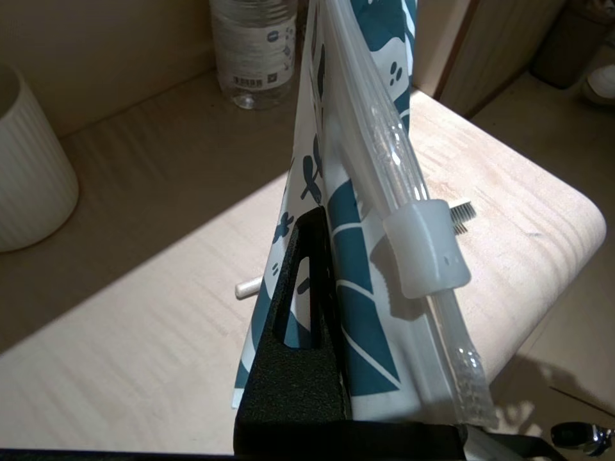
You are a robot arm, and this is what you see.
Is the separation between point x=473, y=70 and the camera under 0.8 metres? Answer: No
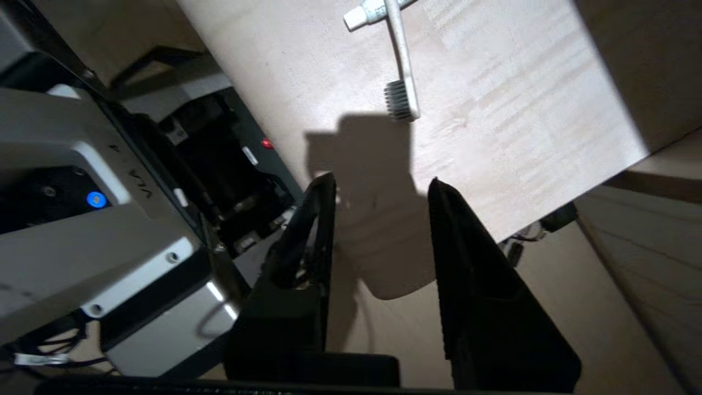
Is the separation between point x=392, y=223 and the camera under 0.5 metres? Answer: Yes
